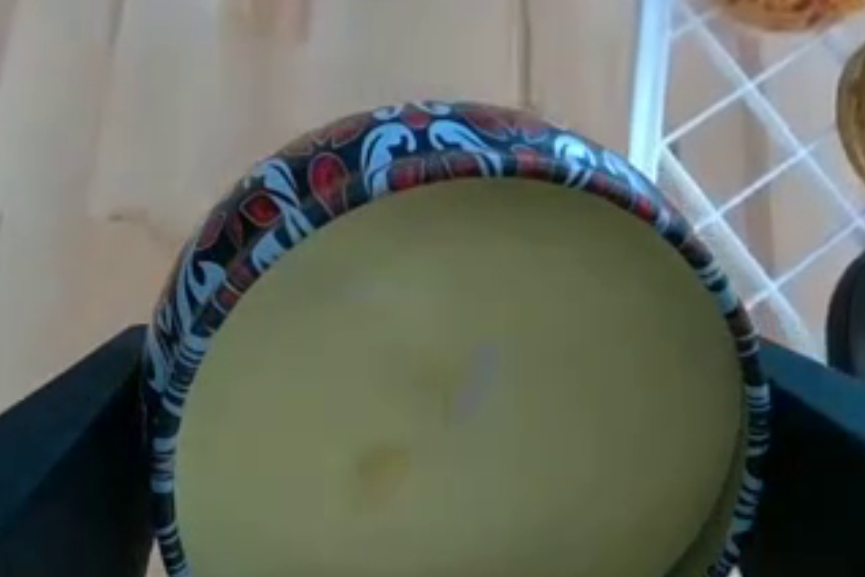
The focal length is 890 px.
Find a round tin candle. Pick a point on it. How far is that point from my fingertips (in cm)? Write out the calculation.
Where the fingertips would meet: at (446, 376), depth ≈ 10.9 cm
Round tin candle: at (452, 404), depth ≈ 9.4 cm
Ahead = object depth - fingertip depth = 9.4 - 10.9 = -1.5 cm
Right of the fingertips ≈ -0.1 cm
Down from the fingertips ≈ 0.0 cm
Distance = sqrt(ahead^2 + right^2 + down^2) = sqrt((-1.5)^2 + (-0.1)^2 + 0.0^2) = 1.5 cm
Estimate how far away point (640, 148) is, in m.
0.244
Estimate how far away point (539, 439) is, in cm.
9.5
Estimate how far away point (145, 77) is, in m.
0.397
